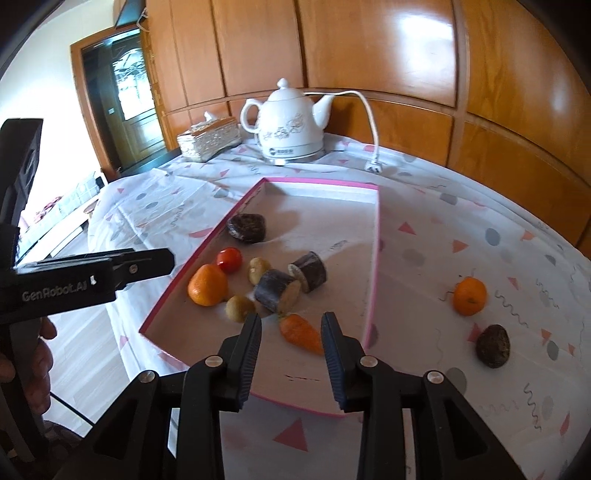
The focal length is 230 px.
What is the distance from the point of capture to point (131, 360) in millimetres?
194

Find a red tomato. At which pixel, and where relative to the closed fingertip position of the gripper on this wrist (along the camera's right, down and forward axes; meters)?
[229,260], offset (-0.065, -0.033, 0.104)

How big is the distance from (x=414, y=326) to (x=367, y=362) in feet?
0.464

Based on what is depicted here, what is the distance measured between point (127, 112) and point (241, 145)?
3.975 meters

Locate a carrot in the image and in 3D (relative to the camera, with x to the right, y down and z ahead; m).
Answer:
(301, 332), at (0.009, 0.058, 0.169)

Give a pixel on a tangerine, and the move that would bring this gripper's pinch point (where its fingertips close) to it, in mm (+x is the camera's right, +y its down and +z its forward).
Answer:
[207,284], offset (-77, -12, 67)

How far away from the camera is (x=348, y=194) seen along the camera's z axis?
1.062 feet

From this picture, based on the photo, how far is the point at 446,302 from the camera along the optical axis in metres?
0.195

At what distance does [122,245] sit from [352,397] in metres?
0.417

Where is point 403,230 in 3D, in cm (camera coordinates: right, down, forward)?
(15.1, -3.6, 27.6)

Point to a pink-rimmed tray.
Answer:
(372, 257)

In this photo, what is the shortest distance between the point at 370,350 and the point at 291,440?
97 millimetres

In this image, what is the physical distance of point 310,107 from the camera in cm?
40.2

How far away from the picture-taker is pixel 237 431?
0.132 meters

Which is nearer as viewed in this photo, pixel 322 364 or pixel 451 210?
pixel 322 364

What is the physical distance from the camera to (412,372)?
152mm

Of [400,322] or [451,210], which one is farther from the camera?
[451,210]

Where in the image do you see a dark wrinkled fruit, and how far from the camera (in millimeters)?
[246, 228], 262 millimeters

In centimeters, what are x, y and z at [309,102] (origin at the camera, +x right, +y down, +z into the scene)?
(4.2, -33.3, 40.4)

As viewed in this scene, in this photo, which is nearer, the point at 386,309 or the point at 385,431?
the point at 385,431

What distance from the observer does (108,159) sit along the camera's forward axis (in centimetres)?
175.1

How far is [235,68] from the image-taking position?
1.826ft
